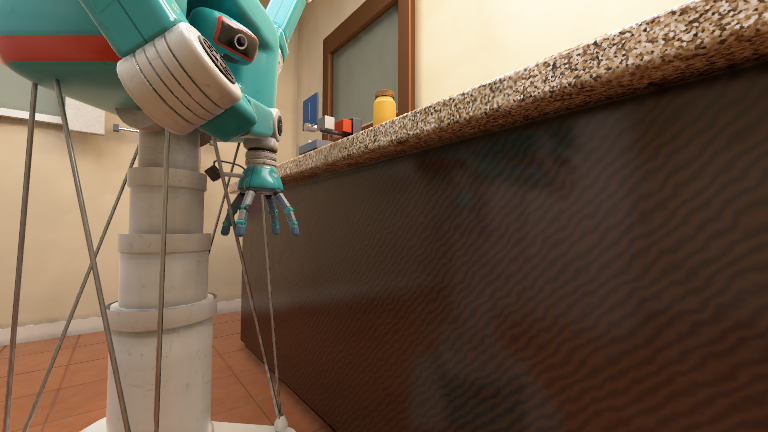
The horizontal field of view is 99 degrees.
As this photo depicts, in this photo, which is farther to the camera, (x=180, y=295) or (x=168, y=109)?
(x=180, y=295)

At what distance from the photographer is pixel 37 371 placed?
1499 mm

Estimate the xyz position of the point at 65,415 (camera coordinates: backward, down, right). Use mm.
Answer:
(-1150, 699, -1116)

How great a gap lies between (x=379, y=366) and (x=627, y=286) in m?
0.615

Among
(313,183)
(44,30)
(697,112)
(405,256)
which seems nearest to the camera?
(697,112)

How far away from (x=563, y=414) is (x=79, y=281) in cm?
266.6

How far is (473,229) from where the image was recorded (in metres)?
0.643

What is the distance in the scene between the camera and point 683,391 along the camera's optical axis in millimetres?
399

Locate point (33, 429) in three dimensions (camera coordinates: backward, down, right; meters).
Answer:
(-1.070, 0.696, -1.143)

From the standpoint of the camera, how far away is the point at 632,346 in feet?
1.442

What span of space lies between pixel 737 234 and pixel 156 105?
647 millimetres

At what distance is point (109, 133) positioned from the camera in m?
2.154

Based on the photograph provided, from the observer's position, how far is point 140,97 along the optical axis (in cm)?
33.5

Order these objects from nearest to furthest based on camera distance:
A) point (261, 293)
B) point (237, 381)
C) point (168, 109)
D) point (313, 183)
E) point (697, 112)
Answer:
point (168, 109)
point (697, 112)
point (313, 183)
point (237, 381)
point (261, 293)

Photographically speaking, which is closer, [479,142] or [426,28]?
[479,142]

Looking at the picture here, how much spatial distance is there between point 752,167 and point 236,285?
2822 mm

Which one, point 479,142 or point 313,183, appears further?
point 313,183

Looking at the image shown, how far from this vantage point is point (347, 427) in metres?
0.970

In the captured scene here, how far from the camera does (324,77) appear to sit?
8.094 ft

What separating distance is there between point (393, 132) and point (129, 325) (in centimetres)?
60.0

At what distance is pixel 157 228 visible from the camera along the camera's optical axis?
1.858ft

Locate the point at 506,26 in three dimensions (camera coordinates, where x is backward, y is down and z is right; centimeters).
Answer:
(-135.4, -78.2, 50.5)

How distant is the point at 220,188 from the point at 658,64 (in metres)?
2.705
